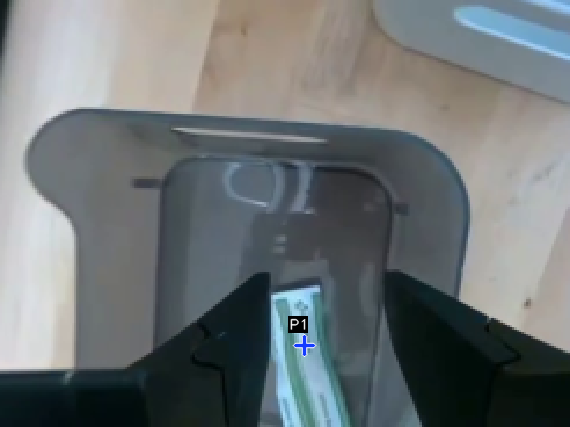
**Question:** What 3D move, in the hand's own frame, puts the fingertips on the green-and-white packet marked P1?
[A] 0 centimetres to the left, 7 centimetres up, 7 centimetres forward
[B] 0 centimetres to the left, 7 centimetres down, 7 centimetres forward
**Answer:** B

